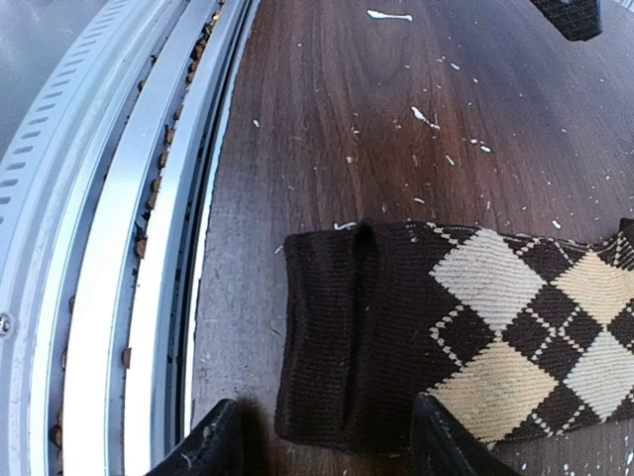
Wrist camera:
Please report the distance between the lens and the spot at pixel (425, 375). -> I'd say 0.096 m.
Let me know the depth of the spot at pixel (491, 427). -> 0.089 m or so.
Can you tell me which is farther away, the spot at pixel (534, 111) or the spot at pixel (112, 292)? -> The spot at pixel (534, 111) is farther.
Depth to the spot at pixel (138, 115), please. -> The camera is 0.147 m from the spot at pixel (138, 115).
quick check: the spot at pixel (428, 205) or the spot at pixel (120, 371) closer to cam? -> Pretty sure it's the spot at pixel (120, 371).
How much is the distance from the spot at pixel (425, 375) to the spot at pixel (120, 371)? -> About 0.104 m apart.
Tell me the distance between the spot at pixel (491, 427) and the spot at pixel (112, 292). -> Just about 0.144 m.
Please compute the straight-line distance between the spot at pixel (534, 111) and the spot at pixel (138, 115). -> That's roughly 0.224 m.
